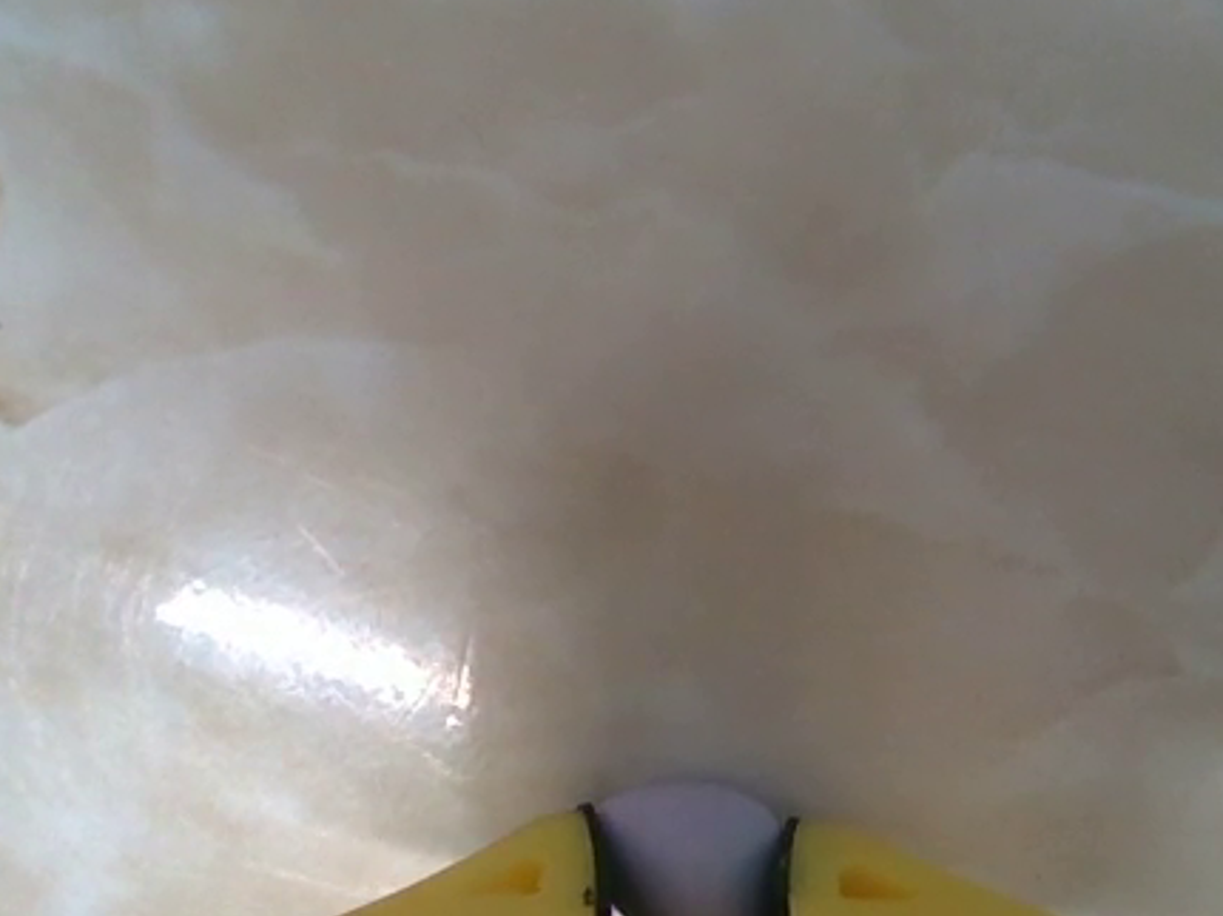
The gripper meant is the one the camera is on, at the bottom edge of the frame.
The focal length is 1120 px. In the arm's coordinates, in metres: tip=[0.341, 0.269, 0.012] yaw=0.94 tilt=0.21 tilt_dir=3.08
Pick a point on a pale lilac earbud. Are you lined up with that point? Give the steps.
Pale lilac earbud: at (686, 863)
Spot straight below the gripper: (699, 884)
Gap right in the image ≈ -0.001 m
Gap up in the image ≈ 0.002 m
Image right, in the arm's axes = (cos(yaw), sin(yaw)) = (cos(0.94), sin(0.94)) = (0.590, 0.808)
Image up, in the arm's axes = (-sin(yaw), cos(yaw)) = (-0.808, 0.590)
Move = gap right · image right + gap up · image up = -0.001 · (0.590, 0.808) + 0.002 · (-0.808, 0.590) = (-0.002, 0.000) m
New position = tip + move = (0.341, 0.269) + (-0.002, 0.000) = (0.339, 0.269) m
Length of the move = √((-0.002)² + 0.000²) = 0.002 m
Lined up (within 0.02 m)? 0.002 < 0.02, so yes
